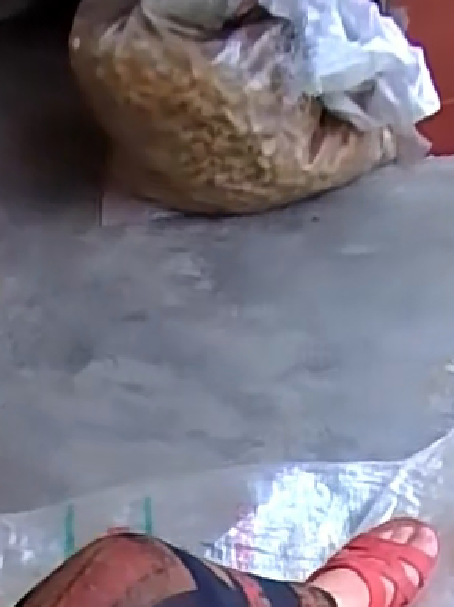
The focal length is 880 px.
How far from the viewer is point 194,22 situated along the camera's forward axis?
4.422 ft

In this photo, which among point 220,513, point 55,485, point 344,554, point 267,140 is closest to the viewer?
point 344,554

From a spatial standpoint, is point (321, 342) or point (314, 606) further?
point (321, 342)

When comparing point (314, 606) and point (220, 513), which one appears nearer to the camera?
point (314, 606)

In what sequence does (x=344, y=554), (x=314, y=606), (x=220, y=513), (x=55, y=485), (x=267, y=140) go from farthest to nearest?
1. (x=267, y=140)
2. (x=55, y=485)
3. (x=220, y=513)
4. (x=344, y=554)
5. (x=314, y=606)

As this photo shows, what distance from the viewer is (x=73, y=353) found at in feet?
3.72

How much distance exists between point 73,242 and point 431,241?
54.1 centimetres

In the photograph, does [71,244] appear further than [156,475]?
Yes

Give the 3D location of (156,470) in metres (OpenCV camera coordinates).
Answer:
(-0.077, 0.182, 0.950)

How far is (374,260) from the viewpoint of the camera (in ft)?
4.18

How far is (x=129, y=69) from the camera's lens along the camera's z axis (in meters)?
1.28

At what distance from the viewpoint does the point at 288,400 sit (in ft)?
3.45

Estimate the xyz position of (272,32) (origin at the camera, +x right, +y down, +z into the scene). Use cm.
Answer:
(6.8, -39.1, 132.3)

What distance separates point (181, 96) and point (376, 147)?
320 millimetres

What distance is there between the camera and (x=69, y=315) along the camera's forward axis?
120.7 centimetres

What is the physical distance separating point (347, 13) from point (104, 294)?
599 millimetres

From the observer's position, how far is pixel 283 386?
1066mm

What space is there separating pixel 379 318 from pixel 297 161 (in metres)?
0.32

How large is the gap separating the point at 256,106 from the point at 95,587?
0.99 metres

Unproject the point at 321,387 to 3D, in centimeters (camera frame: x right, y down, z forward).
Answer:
(11.8, 10.5, 109.2)

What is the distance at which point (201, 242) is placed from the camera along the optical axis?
4.413 feet

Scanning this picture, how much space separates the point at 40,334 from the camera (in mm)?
1190

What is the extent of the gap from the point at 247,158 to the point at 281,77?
0.402 feet
